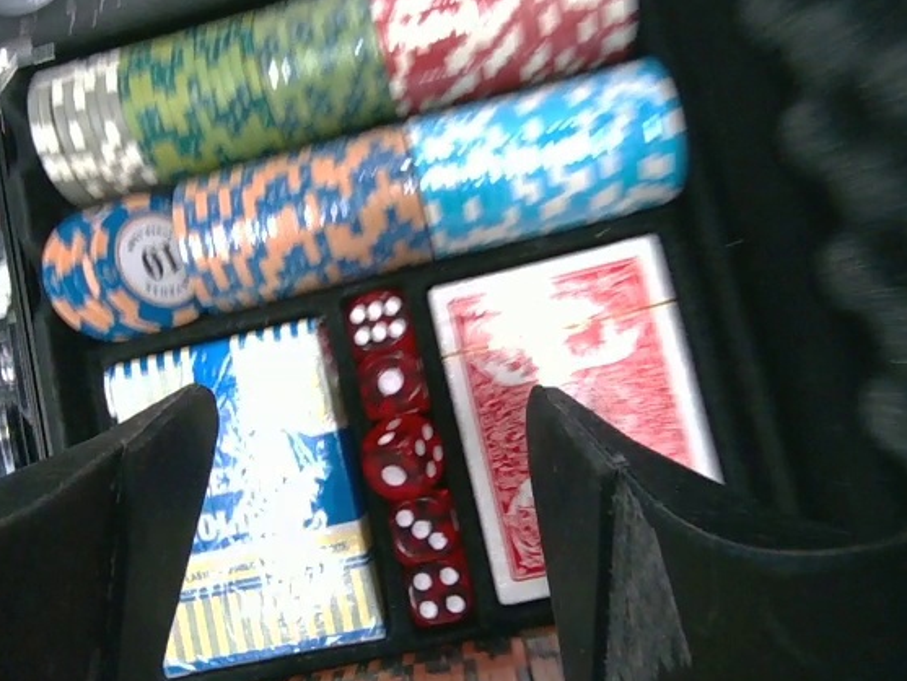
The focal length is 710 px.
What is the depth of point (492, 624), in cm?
19.2
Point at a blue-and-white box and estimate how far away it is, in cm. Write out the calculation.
Location: (259, 489)
Opposite edges: (211, 342), (277, 655)
Size in pixels = √((277 − 211)² + (655 − 342)²) = 320 px
True size ≈ 9.0 cm
Distance from the camera = focal length × true size ÷ size in pixels = 710 × 9.0 ÷ 320 = 20.0 cm
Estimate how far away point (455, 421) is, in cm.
20.0
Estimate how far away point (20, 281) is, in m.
0.206
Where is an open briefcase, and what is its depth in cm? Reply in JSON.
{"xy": [30, 359], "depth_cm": 20.3}
